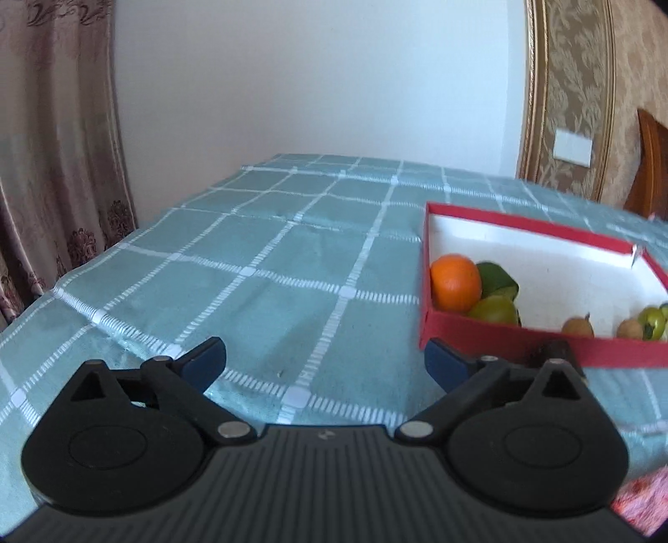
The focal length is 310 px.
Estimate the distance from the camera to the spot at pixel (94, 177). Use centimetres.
In this image, the depth of the spot at pixel (94, 177) is roughly 75.8 centimetres.

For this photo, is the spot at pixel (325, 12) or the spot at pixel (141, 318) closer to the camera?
Between the spot at pixel (325, 12) and the spot at pixel (141, 318), the one closer to the camera is the spot at pixel (141, 318).

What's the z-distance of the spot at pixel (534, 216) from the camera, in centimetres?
The spot at pixel (534, 216) appears at a camera distance of 40.4 centimetres.

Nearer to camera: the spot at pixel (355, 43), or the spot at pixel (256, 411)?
Comparing the spot at pixel (355, 43) and the spot at pixel (256, 411), the smaller distance from the camera belongs to the spot at pixel (256, 411).

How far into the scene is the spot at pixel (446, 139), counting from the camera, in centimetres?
As far as I can tell, the spot at pixel (446, 139) is 79.5 centimetres from the camera.

